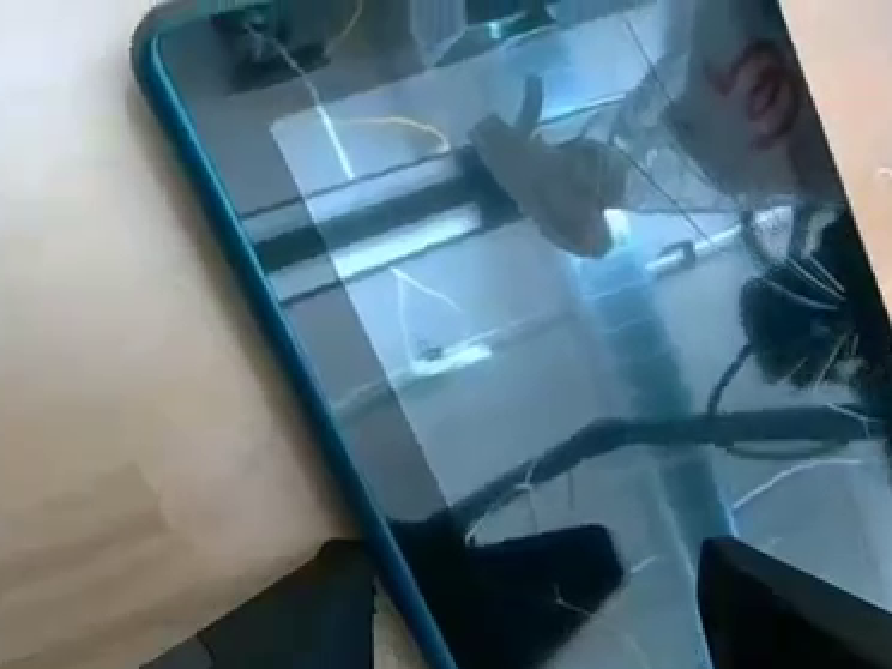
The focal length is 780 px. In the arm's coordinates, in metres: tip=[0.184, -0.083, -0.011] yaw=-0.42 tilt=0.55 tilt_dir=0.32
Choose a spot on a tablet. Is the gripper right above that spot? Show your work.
Tablet: at (516, 183)
Spot straight below the gripper: (524, 570)
Gap right in the picture ≈ -0.002 m
Gap up in the picture ≈ 0.057 m
Picture right, in the arm's axes = (cos(yaw), sin(yaw)) = (cos(-0.42), sin(-0.42)) = (0.913, -0.408)
Picture up, in the arm's axes = (-sin(yaw), cos(yaw)) = (0.408, 0.913)
Move = gap right × picture right + gap up × picture up = -0.002 × (0.913, -0.408) + 0.057 × (0.408, 0.913) = (0.021, 0.053) m
Target = tip + move = (0.184, -0.083) + (0.021, 0.053) = (0.205, -0.030) m
Length of the move = √(0.021² + 0.053²) = 0.057 m
Lined up (within 0.02 m)? 0.057 ≥ 0.02, so no
